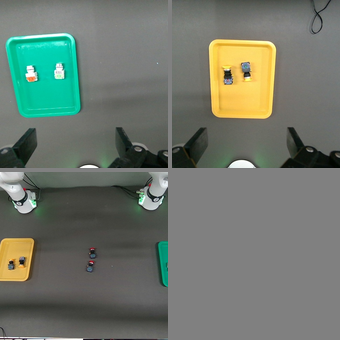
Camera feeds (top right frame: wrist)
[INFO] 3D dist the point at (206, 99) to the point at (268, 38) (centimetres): 38.1
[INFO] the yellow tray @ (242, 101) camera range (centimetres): 61.9
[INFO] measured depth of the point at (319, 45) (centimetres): 56.8
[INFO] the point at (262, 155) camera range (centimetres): 69.2
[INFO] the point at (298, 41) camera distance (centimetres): 56.3
